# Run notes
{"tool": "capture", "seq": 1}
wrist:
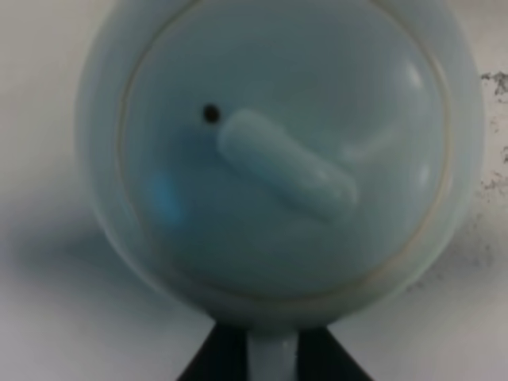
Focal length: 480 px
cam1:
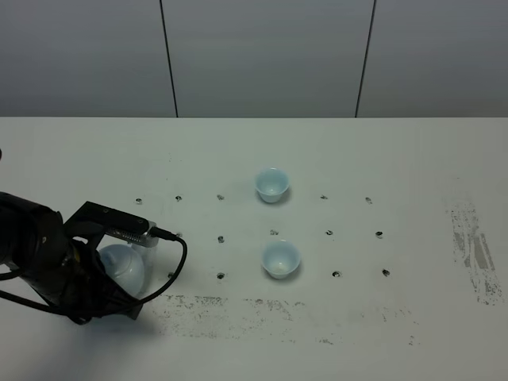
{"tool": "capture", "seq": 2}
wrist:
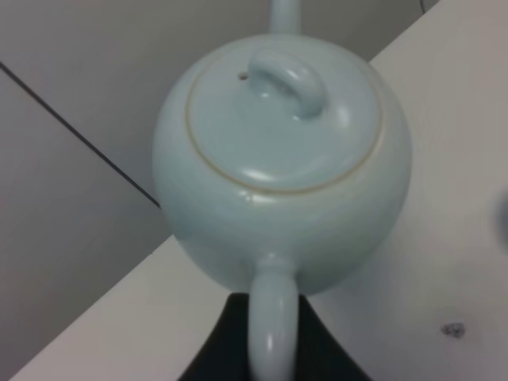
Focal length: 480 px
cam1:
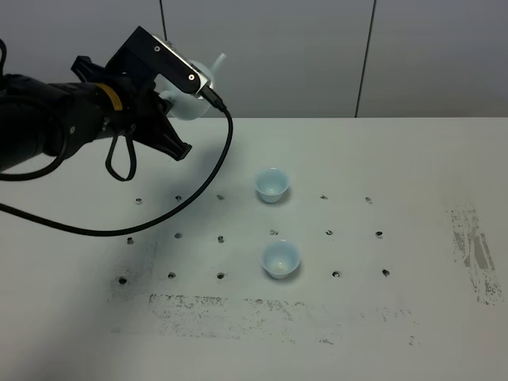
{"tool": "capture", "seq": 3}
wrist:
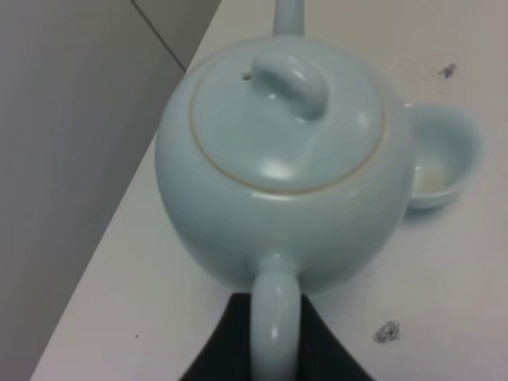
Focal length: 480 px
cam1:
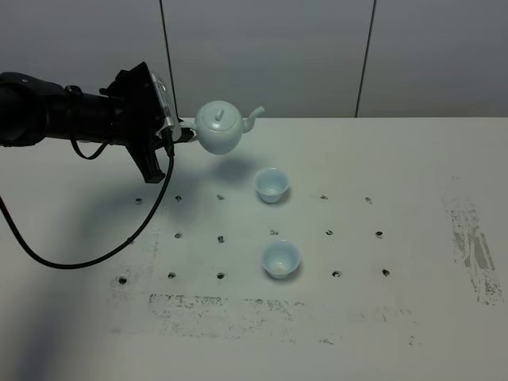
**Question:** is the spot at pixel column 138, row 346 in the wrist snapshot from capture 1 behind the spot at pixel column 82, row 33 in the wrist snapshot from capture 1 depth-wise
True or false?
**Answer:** True

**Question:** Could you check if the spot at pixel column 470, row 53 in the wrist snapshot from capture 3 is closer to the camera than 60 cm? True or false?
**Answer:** True

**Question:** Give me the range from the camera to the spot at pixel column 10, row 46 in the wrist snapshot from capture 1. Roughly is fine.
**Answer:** Close to 15 cm.

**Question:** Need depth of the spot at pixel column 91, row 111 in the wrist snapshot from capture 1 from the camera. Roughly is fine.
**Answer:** Its depth is about 14 cm.

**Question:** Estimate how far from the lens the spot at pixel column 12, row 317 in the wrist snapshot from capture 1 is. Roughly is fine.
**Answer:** Around 16 cm.

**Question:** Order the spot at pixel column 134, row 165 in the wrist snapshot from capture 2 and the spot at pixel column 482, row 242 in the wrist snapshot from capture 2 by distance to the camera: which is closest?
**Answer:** The spot at pixel column 482, row 242 in the wrist snapshot from capture 2 is the nearer one.

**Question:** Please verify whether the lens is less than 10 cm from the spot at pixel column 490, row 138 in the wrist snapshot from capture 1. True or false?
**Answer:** False

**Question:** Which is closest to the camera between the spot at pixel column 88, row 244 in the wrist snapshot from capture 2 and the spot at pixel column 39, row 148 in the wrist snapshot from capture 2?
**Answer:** Going with the spot at pixel column 39, row 148 in the wrist snapshot from capture 2.

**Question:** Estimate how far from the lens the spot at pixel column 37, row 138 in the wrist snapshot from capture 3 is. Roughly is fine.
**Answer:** Around 40 cm.

